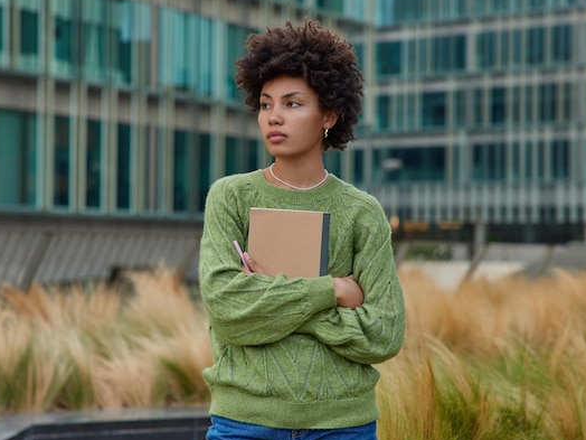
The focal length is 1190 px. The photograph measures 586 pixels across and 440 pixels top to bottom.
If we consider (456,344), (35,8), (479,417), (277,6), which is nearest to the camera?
(479,417)

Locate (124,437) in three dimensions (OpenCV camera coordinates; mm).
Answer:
(-950, 1225, 6688)

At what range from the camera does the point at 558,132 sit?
6197 centimetres

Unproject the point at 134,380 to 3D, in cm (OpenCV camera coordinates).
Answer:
(-100, 101, 751)

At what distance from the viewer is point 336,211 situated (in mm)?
2950

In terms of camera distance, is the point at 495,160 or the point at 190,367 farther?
the point at 495,160

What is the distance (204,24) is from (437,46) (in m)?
33.8

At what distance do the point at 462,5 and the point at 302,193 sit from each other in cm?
6367

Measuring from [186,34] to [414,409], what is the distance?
95.9 ft

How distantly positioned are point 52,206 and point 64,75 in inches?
127

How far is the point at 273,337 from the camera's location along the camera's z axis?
278 centimetres

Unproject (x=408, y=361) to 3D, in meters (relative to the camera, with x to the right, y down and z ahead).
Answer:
(0.50, 0.61, 5.14)

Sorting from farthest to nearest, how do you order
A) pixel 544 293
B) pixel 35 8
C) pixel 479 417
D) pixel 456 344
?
pixel 35 8 → pixel 544 293 → pixel 456 344 → pixel 479 417

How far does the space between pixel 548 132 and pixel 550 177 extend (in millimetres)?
2420

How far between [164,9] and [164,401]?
84.5 ft

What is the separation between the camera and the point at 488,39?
63863mm

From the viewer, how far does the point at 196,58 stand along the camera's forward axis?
109ft

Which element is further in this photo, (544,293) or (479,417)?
(544,293)

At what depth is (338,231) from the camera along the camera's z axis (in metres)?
2.93

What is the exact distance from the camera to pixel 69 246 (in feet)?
55.0

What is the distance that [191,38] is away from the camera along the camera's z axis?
33153 mm

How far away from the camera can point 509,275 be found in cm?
1768
